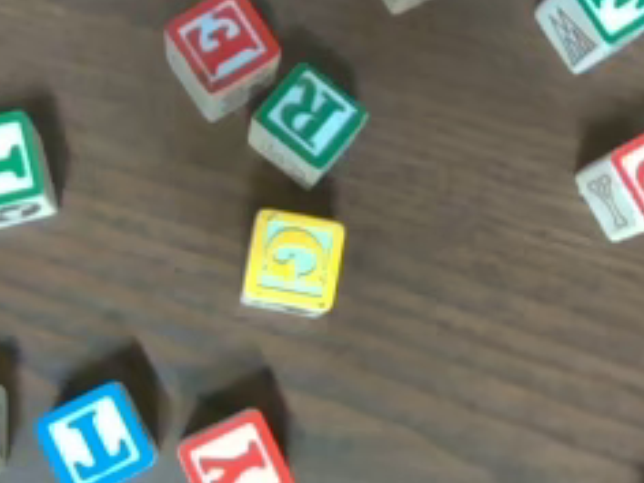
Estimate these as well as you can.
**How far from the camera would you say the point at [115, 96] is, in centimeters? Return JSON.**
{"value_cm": 32.6}

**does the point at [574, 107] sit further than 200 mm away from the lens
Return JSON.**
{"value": true}

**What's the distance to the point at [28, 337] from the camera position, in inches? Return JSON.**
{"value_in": 12.1}

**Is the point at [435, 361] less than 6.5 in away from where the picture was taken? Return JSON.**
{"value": false}

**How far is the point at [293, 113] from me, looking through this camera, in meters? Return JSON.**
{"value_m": 0.303}

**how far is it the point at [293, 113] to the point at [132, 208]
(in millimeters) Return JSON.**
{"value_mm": 69}

